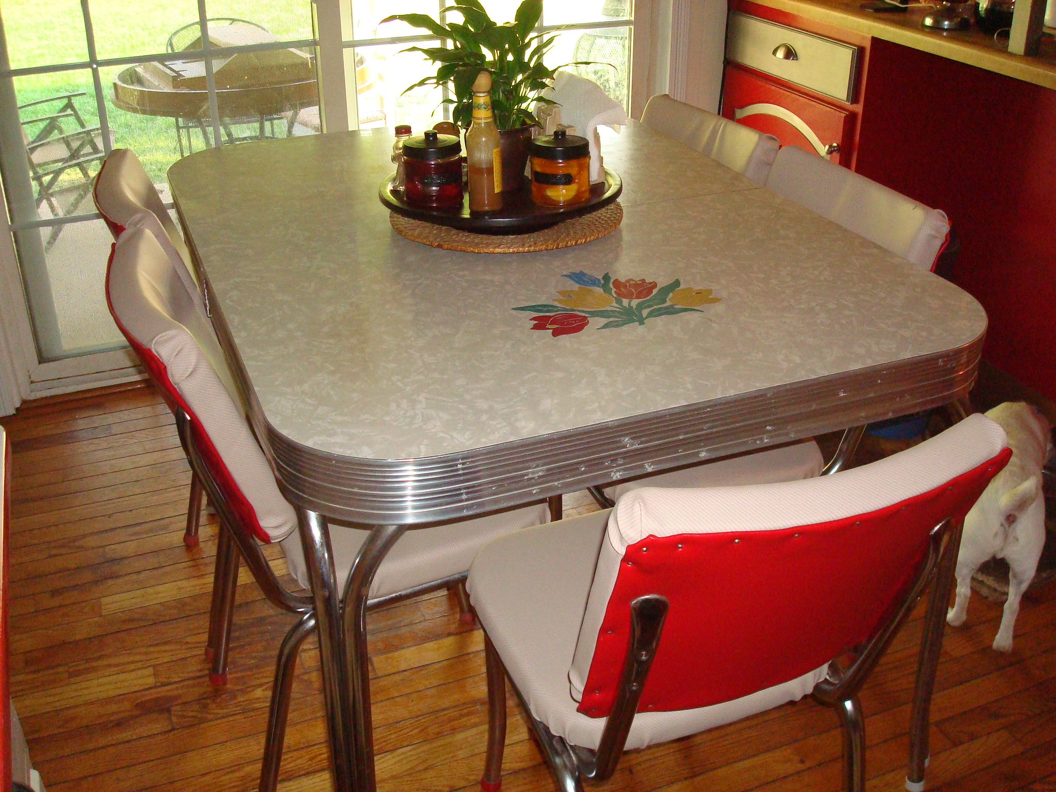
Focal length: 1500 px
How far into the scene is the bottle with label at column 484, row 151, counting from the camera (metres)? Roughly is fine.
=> approximately 2.00m
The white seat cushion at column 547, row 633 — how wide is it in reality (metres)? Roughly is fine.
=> approximately 0.33m
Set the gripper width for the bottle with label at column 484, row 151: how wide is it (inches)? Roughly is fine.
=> approximately 2in
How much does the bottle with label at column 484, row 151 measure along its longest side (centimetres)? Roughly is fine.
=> approximately 19cm
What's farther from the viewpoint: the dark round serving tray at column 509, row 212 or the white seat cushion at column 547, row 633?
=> the dark round serving tray
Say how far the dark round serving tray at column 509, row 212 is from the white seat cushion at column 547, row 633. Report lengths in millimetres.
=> approximately 621mm
